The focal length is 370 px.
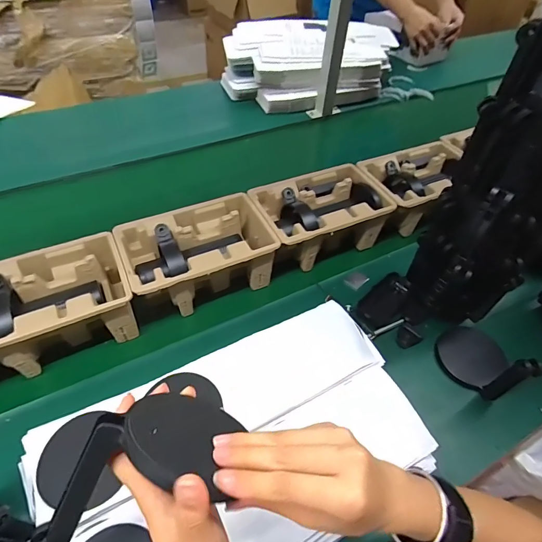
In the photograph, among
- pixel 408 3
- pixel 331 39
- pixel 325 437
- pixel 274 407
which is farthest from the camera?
pixel 408 3

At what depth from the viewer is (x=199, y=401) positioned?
429mm

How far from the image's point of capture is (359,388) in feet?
1.495

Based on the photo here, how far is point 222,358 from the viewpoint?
0.473 m

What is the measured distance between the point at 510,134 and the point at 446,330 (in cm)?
32.1

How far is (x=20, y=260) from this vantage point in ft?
1.714

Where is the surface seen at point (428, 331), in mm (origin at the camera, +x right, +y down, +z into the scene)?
(248, 95, 582)

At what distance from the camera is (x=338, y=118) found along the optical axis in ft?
3.710

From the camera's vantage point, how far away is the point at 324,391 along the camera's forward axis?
0.455 meters

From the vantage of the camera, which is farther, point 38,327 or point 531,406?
point 531,406

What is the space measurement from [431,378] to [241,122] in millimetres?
917

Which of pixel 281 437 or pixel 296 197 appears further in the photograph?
pixel 296 197

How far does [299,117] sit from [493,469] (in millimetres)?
956

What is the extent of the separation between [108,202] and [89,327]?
25.10 inches

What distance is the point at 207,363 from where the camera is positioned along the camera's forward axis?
463 mm

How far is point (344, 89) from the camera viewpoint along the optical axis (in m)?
1.060

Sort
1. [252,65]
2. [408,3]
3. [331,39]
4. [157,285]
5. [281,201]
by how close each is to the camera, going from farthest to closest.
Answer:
[408,3] → [252,65] → [331,39] → [281,201] → [157,285]

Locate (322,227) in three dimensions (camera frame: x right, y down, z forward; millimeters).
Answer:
(85, -72, 604)

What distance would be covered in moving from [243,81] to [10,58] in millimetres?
1216

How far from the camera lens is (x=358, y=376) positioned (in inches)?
18.25

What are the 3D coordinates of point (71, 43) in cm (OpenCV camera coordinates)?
(-92.4, -104.9, 170.8)

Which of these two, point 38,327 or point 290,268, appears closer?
point 38,327

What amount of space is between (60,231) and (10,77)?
110.8cm
